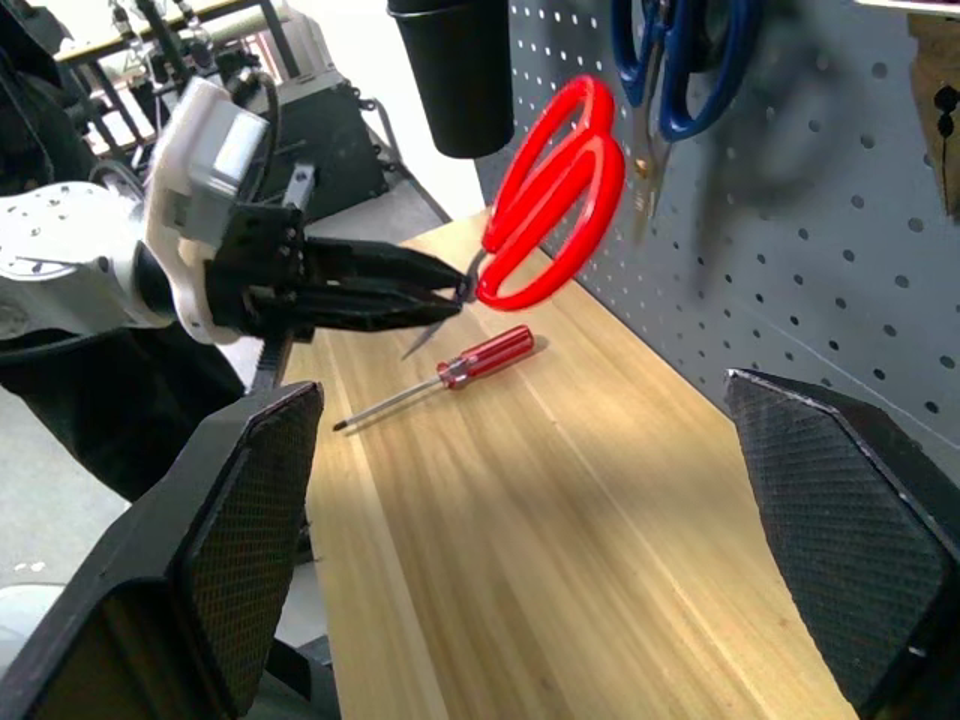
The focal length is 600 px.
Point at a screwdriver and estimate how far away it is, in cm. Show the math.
Location: (485, 359)
Opposite edges: (333, 430), (531, 336)
Apparent span = sqrt((531 - 333)^2 + (430 - 336)^2) = 219 px
True span: about 17.8 cm
Distance = focal length * true span / apparent span = 600 * 17.8 / 219 = 48.8 cm
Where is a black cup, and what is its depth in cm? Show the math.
Location: (455, 38)
Opposite edges: (415, 80), (510, 74)
Apparent span = sqrt((510 - 415)^2 + (80 - 74)^2) = 95 px
True span: about 6.2 cm
Distance = focal length * true span / apparent span = 600 * 6.2 / 95 = 39.2 cm
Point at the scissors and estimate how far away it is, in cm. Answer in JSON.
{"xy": [678, 45], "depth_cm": 23.5}
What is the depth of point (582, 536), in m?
0.35
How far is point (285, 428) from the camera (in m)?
0.08
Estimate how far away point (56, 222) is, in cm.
26.9
